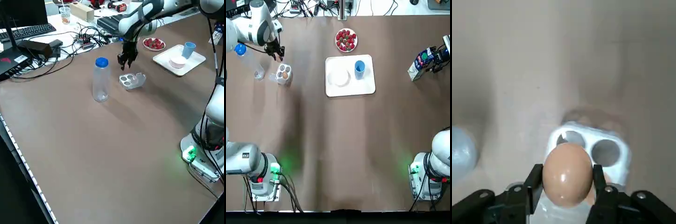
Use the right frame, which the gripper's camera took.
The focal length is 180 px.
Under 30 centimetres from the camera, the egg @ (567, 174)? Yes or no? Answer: yes
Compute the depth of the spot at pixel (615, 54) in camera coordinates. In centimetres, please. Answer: 22.9 centimetres
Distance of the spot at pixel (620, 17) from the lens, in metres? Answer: 0.220 metres
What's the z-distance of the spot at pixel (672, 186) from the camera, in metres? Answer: 0.244 metres
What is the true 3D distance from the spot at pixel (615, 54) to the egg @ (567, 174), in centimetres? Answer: 16.7 centimetres
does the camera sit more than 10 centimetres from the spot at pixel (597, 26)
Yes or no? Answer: yes
